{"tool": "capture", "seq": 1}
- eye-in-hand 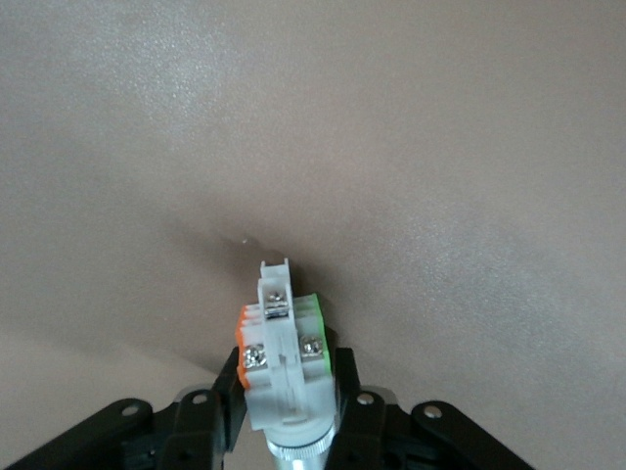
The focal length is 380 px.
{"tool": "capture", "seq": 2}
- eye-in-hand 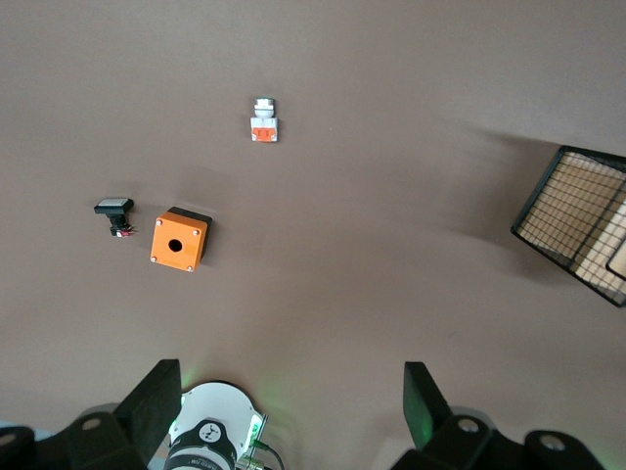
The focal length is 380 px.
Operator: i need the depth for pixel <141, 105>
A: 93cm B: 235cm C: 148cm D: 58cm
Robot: D
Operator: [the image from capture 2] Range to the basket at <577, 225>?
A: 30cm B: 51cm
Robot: B
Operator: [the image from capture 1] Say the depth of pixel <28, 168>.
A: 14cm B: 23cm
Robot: A
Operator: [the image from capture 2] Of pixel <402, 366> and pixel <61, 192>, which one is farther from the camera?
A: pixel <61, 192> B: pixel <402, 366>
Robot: B
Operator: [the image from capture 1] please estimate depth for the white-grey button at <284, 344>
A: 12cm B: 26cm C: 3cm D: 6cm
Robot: A
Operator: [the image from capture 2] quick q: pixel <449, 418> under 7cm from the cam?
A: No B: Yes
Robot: A
